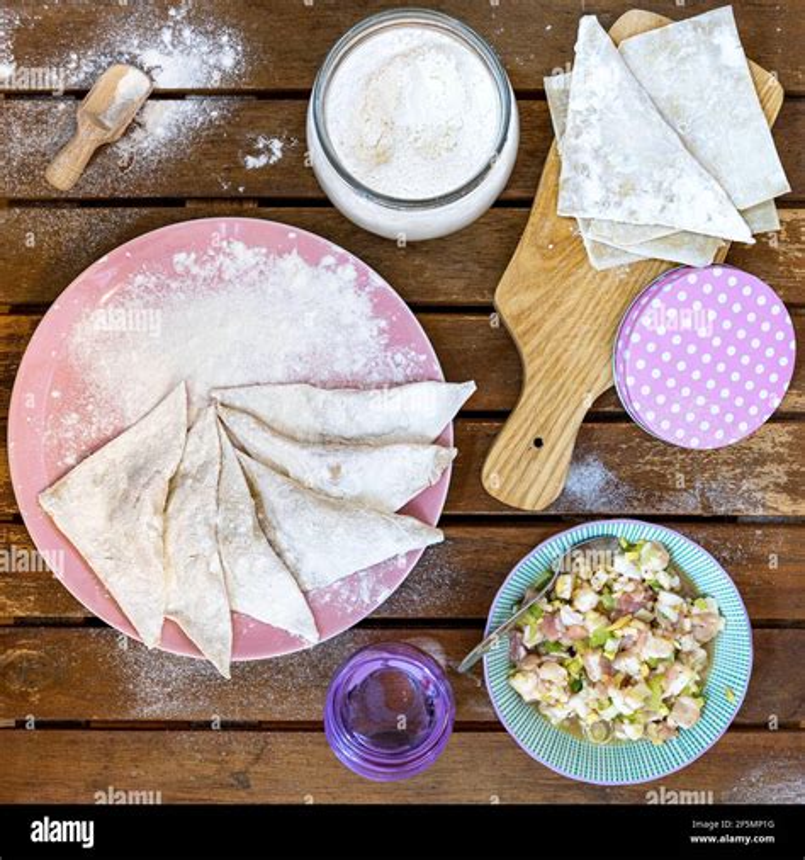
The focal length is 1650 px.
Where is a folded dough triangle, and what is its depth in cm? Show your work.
Position in the image: (199, 546)
Opposite edges: (196, 420), (223, 675)
Span in pixels = √((223 − 196)² + (675 − 420)²) = 256 px
Actual span ≈ 15.2 cm
Distance from the camera = focal length × actual span ÷ span in pixels = 1650 × 15.2 ÷ 256 = 98.0 cm
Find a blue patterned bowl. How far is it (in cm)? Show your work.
Position in the image: (627, 752)
Opposite edges: (529, 752), (729, 578)
Span in pixels = √((729 − 529)² + (752 − 578)²) = 265 px
Actual span ≈ 16.4 cm
Distance from the camera = focal length × actual span ÷ span in pixels = 1650 × 16.4 ÷ 265 = 102.1 cm
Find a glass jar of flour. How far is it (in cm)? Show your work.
Position in the image: (411, 124)
Opposite edges: (406, 9), (416, 240)
Span in pixels = √((416 − 406)² + (240 − 9)²) = 231 px
Actual span ≈ 13.4 cm
Distance from the camera = focal length × actual span ÷ span in pixels = 1650 × 13.4 ÷ 231 = 95.7 cm
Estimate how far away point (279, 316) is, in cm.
99.5
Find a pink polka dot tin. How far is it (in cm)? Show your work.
Position in the image: (703, 356)
Opposite edges: (642, 427), (766, 284)
Span in pixels = √((766 − 642)² + (427 − 284)²) = 189 px
Actual span ≈ 11.5 cm
Distance from the camera = focal length × actual span ÷ span in pixels = 1650 × 11.5 ÷ 189 = 100.4 cm
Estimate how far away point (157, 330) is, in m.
0.993
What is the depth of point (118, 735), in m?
1.049
